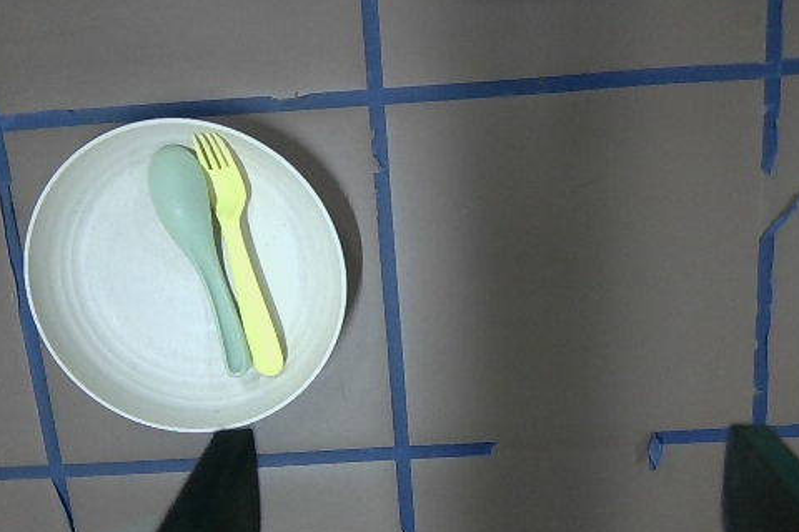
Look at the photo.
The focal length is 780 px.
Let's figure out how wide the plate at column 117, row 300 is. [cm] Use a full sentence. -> The width across the plate at column 117, row 300 works out to 19.8 centimeters.
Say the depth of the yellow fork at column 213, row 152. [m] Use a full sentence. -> From where the picture was taken, the yellow fork at column 213, row 152 is about 0.470 meters away.
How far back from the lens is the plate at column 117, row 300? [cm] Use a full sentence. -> Along the camera's viewing axis, the plate at column 117, row 300 is 50.8 centimeters out.
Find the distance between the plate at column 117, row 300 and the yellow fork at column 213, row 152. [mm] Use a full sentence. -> Measured point to point, the plate at column 117, row 300 and the yellow fork at column 213, row 152 are 124 millimeters apart.
